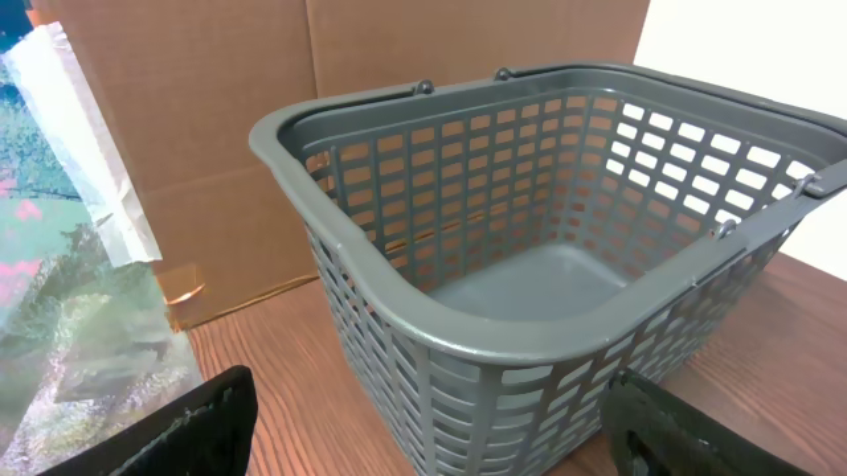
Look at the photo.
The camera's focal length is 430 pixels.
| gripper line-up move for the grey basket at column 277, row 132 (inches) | left by 4.1, up by 0.2 |
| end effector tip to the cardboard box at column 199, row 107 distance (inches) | 16.0 |
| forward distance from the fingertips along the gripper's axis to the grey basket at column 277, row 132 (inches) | 9.2 |
